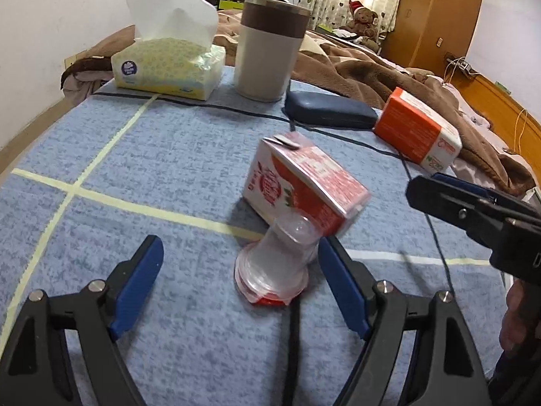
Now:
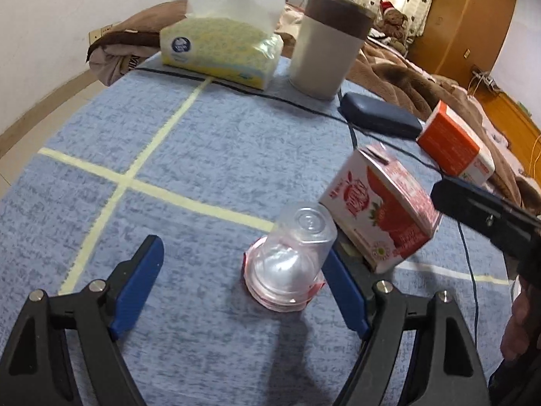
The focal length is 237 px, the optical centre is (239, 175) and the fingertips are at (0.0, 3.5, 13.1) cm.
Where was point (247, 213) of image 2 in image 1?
[170, 210]
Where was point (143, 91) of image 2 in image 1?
[97, 114]
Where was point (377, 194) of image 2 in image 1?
[286, 180]
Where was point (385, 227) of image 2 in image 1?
[301, 212]
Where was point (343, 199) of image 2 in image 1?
[260, 189]
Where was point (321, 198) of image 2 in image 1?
[243, 192]
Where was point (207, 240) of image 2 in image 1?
[133, 233]
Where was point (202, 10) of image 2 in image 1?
[147, 32]
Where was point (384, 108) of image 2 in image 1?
[332, 102]
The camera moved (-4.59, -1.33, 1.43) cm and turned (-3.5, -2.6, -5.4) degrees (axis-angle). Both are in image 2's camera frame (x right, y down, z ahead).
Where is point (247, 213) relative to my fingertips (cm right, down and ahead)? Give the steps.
Same point in image 1: (170, 210)
Lens distortion: small
With the camera's turn undone = (170, 210) rotated by (3.5, 2.6, 5.4) degrees = (180, 189)
Parallax in x = 180 - 247 = -67 px
Pixels from centre = 180 - 239 = -59 px
Depth = (focal length * move right - pixels from centre * move ahead) / parallax = (237 * (-4.59) - (-59) * 1.43) / (-67) = (-1087.83 - (-84.37)) / (-67) = -1003.46 / (-67) = 15.0 cm
Right of the camera = (x - centre x) * depth / focal length = (247 - 239) * 15.0 / 237 = 0.5 cm
Down from the camera = (y - centre y) * depth / focal length = (213 - 175) * 15.0 / 237 = 2.4 cm
From the fingertips = (right, down, depth) - fingertips = (0.5, 2.4, 15.0) - (0.0, 3.5, 13.1) = (0.5, -1.1, 1.9) cm
If I closed now, would that point be between the fingertips? no
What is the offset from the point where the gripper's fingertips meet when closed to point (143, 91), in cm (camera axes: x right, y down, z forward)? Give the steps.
Same point in image 1: (97, 114)
Lens distortion: too large to triangulate
Depth ≈ 20.7 cm
Right of the camera ≈ -9.4 cm
Down from the camera ≈ -8.2 cm
From the fingertips = (right, down, depth) - fingertips = (-9.4, -8.2, 20.7) - (0.0, 3.5, 13.1) = (-9.4, -11.7, 7.6) cm
If I closed now, would that point be between the fingertips? no
